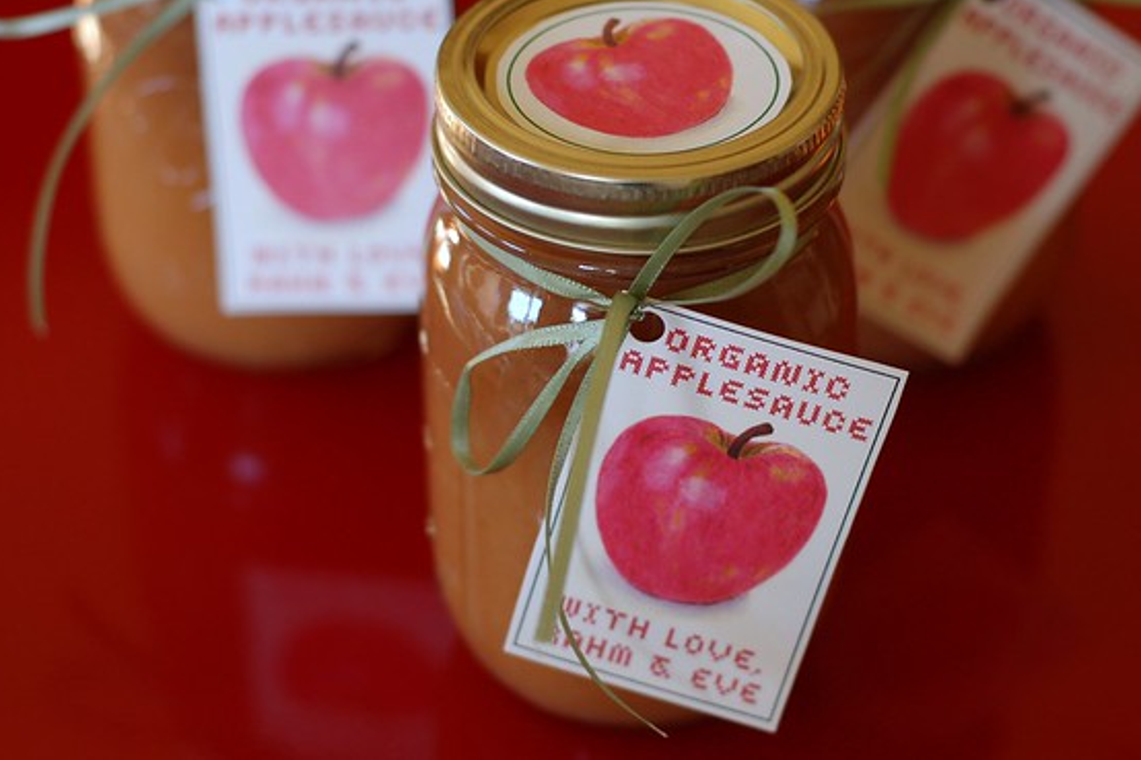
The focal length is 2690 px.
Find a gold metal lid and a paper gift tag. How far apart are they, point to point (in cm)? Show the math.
Gold metal lid: pixel (655, 163), depth ≈ 43.6 cm
Paper gift tag: pixel (713, 513), depth ≈ 46.2 cm
Offset in the image plane ≈ 5.9 cm
Depth offset = 46.2 - 43.6 = 2.6 cm
Total distance = sqrt(offset in the image plane^2 + depth offset^2) = sqrt(5.9^2 + 2.6^2) = 6.4 cm
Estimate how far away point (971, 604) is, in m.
0.538
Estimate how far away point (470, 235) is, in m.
0.461
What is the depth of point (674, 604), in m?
0.471
